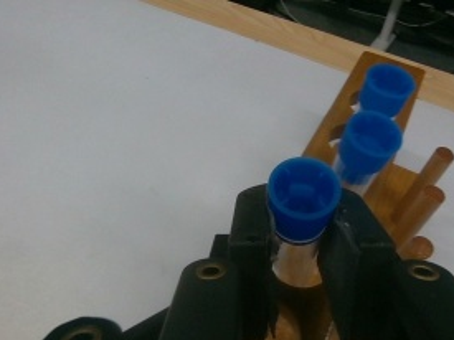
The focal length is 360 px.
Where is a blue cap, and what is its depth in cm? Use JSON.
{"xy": [302, 180], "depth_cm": 8.6}
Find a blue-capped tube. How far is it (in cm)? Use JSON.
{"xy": [370, 139], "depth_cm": 8.6}
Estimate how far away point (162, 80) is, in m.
0.31
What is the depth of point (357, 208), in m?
0.09
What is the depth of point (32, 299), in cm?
18.6
